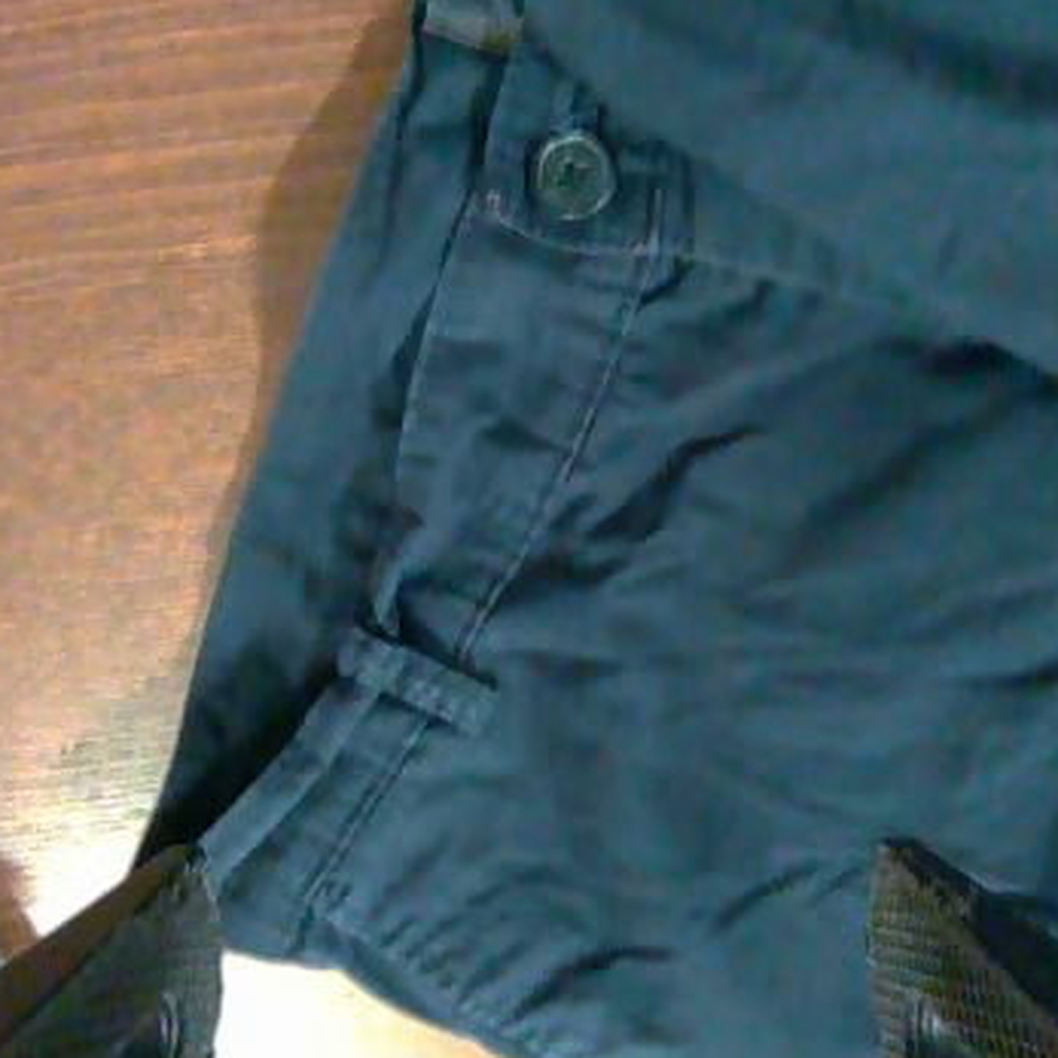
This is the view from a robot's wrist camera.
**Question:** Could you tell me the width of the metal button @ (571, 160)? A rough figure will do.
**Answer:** 16mm

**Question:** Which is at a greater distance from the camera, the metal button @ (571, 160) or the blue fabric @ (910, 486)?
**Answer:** the blue fabric

